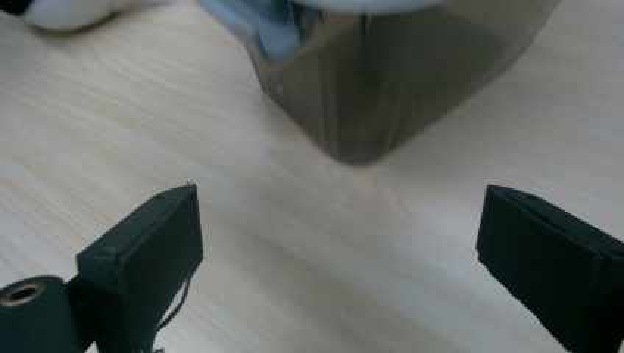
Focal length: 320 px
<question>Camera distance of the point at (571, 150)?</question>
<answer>approximately 8.2in</answer>
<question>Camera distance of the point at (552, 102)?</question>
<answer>approximately 9.1in</answer>
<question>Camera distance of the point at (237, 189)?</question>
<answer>approximately 8.2in</answer>
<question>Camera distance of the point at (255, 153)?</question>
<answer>approximately 8.8in</answer>
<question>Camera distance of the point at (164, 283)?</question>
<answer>approximately 2.8in</answer>
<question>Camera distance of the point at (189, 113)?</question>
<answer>approximately 9.7in</answer>
